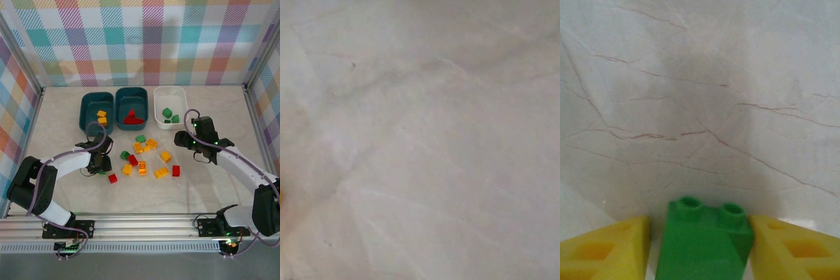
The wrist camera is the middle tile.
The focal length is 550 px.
farther from viewpoint pixel (542, 174) vs pixel (399, 16): pixel (399, 16)
lens-to-pixel (413, 132) distance (inches): 8.9
camera depth of pixel (322, 116) (inches): 9.6
pixel (520, 164) vs pixel (323, 16) closest: pixel (520, 164)
